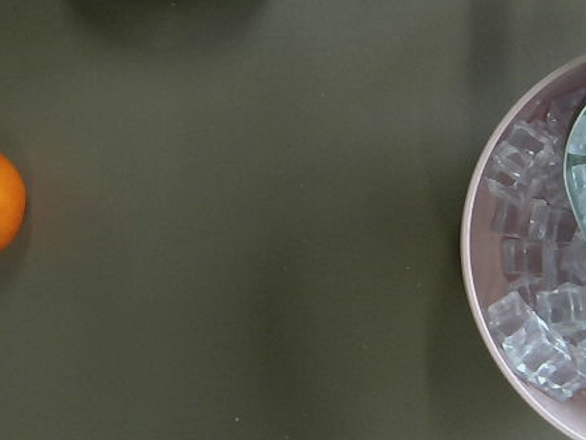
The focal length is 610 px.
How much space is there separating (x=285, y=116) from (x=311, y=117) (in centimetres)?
1.7

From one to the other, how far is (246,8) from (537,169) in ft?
0.684

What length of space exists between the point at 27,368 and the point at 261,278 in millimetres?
150

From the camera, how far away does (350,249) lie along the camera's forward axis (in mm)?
378

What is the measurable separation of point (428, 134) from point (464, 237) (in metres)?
0.123

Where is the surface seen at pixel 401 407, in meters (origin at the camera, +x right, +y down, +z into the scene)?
(0.066, 0.113, 0.368)

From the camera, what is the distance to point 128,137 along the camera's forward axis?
393mm

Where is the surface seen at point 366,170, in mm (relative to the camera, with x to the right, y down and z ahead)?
(46, -31, 381)

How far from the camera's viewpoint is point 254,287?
380 mm

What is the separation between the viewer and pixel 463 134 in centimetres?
37.8

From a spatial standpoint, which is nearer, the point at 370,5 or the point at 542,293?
the point at 542,293

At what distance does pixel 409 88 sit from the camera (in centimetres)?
38.3

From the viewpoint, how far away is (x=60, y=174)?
394mm

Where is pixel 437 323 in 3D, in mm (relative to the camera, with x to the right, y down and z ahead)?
(88, 63, 370)

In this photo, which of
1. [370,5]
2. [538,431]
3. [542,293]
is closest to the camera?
[542,293]

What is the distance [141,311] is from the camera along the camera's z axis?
384mm

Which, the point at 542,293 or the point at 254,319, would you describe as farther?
the point at 254,319

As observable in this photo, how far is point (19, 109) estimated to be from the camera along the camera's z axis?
399mm

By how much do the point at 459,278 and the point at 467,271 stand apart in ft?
0.334

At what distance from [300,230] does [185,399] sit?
12.3 cm

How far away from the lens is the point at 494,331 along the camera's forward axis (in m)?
0.312

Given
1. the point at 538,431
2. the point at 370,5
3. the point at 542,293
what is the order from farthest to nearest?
the point at 370,5
the point at 538,431
the point at 542,293
